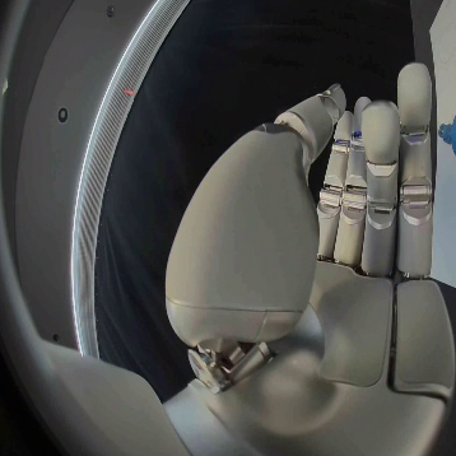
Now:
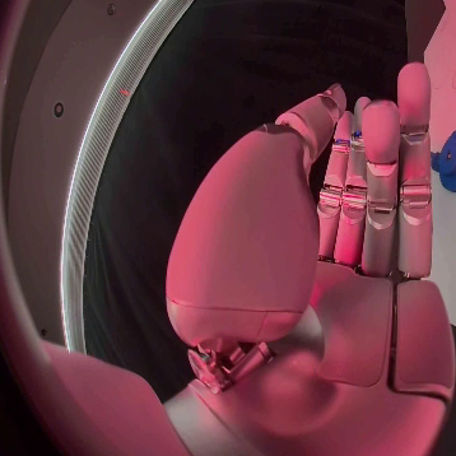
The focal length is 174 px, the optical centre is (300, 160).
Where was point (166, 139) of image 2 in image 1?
[172, 135]
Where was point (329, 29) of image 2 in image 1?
[331, 14]
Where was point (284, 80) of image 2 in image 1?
[288, 68]
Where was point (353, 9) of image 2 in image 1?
out of view
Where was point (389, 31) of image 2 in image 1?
[391, 13]
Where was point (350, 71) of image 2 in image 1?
[355, 55]
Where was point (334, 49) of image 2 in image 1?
[337, 33]
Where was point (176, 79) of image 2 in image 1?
[179, 75]
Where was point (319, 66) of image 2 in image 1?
[322, 52]
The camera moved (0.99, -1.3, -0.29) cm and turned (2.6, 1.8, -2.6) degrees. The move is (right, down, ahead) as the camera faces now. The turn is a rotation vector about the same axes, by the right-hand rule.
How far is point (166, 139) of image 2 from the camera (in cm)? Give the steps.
In image 1: (172, 135)
Lens distortion: too large to triangulate
Depth by eye ~ 75.2 cm
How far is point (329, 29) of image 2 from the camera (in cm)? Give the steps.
In image 1: (331, 14)
Lens distortion: too large to triangulate
Depth by eye ~ 81.1 cm
